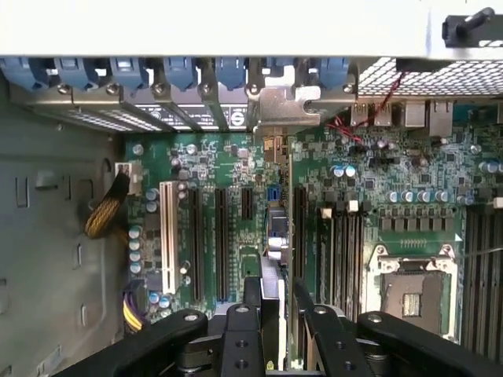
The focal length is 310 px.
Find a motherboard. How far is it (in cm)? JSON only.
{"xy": [362, 214], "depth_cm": 23.6}
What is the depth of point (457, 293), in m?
0.256
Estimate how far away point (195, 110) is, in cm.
16.0
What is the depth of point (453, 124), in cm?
24.5
